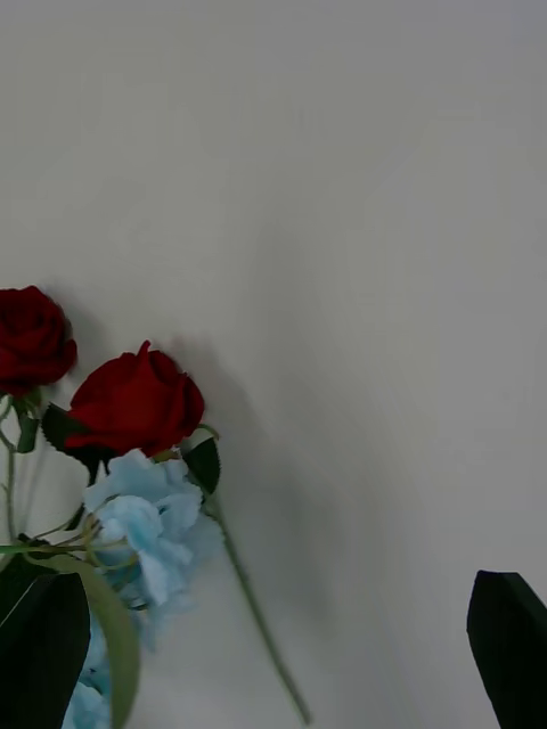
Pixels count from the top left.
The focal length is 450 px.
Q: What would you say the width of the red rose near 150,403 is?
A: It's about 3.5 inches across.
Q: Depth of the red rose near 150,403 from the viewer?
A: Roughly 10.9 inches.
